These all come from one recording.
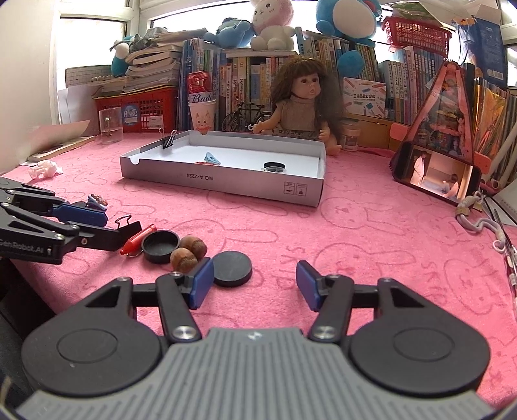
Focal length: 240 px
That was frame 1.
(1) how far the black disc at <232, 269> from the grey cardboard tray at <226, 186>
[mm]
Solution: ~144 mm
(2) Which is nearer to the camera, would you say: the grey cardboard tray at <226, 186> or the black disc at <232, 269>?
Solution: the black disc
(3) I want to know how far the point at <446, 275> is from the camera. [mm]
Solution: ~167 mm
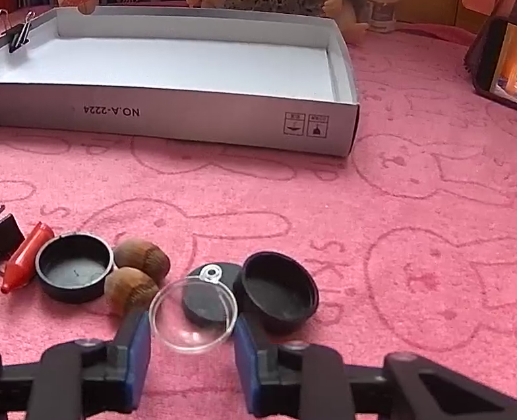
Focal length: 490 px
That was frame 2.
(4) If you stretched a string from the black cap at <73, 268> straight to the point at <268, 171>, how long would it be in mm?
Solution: ~131 mm
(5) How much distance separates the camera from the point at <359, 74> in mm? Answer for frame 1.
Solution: ~536 mm
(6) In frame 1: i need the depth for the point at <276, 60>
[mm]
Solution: ~593 mm
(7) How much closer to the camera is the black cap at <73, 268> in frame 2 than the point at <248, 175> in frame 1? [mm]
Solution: 80 mm
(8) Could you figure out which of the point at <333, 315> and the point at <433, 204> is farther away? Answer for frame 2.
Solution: the point at <433, 204>
